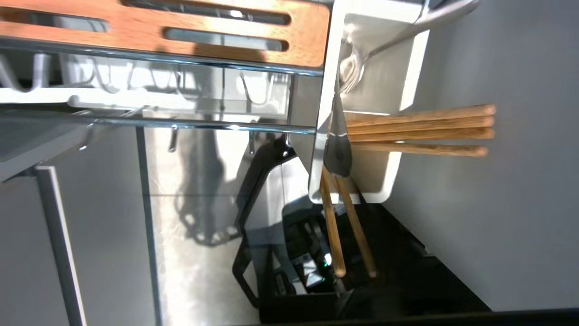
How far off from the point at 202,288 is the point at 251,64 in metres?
0.964

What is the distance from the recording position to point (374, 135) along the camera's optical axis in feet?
0.913

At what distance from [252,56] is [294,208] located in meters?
0.467

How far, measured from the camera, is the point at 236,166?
2.902ft

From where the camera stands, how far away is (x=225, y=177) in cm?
89.1

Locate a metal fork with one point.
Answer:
(350, 68)

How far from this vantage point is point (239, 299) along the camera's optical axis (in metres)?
1.043

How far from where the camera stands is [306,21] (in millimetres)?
222

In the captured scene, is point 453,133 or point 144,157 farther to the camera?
point 144,157

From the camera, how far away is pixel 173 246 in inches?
37.03

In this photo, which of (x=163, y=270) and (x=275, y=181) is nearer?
(x=275, y=181)

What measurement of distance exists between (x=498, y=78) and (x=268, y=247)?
56.9cm

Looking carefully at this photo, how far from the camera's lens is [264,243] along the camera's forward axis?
680 mm

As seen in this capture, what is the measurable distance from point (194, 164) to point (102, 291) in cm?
40.8

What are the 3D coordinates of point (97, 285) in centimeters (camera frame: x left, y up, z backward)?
(35.4, -22.0, -53.2)

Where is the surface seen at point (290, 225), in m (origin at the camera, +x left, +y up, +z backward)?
(-0.001, -0.136, -0.670)

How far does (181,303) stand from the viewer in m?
1.014

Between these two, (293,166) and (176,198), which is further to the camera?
(176,198)
